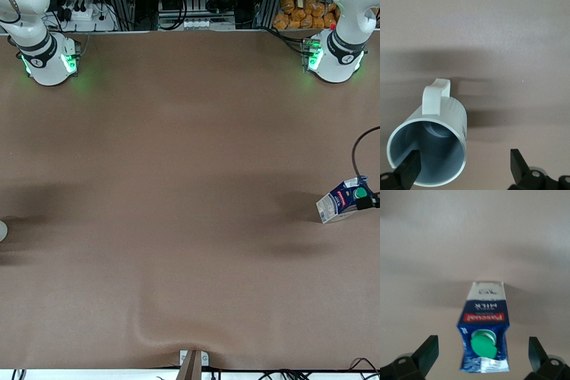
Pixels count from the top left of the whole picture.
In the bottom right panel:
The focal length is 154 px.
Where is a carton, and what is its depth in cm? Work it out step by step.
Position in the image: (485, 328)
Edges: (457, 327), (508, 327)
Apparent span = 508 - 457 = 51 px
Actual span ≈ 6.9 cm
Depth = focal length · actual span / apparent span = 154 · 6.9 / 51 = 20.8 cm
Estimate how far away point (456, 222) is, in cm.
33.2
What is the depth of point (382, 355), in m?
0.450
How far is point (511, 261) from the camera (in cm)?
36.2
